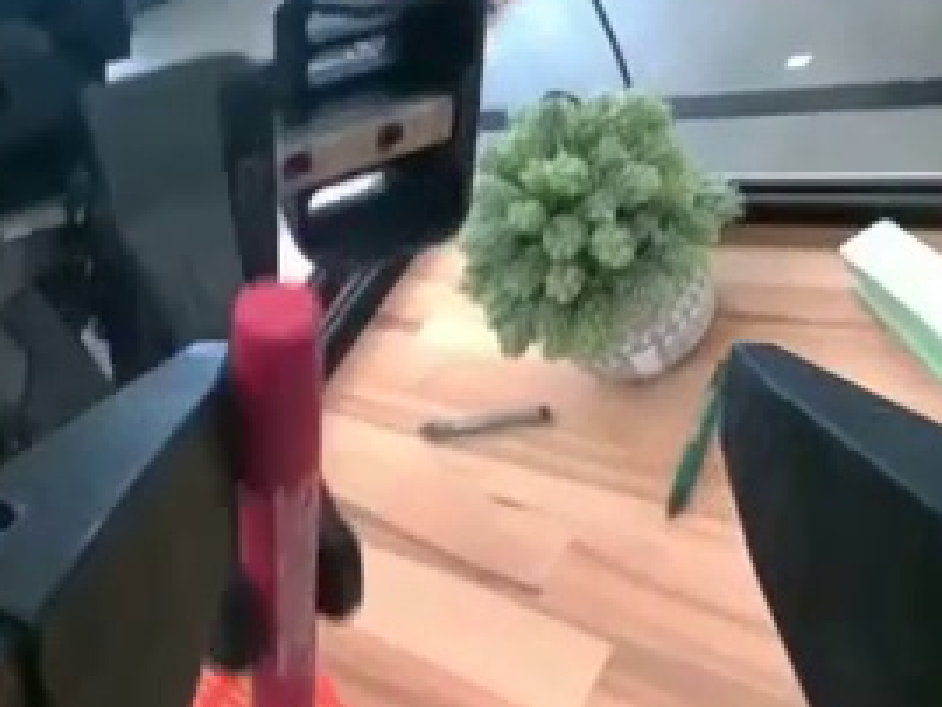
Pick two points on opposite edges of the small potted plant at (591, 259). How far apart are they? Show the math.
Real size ≈ 13.6 cm
Edge pixels: (567, 357), (633, 95)
Apparent size = √((633 - 567)² + (357 - 95)²) = 270 px
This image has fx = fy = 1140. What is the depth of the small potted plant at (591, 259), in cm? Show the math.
Depth = focal length × real size / apparent size = 1140 × 13.6 / 270 = 57.4 cm
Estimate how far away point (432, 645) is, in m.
0.56
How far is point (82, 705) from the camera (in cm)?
6.6
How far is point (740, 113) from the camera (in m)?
2.23
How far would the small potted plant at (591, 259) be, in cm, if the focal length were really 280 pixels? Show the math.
Depth = focal length × real size / apparent size = 280 × 13.6 / 270 = 14.1 cm
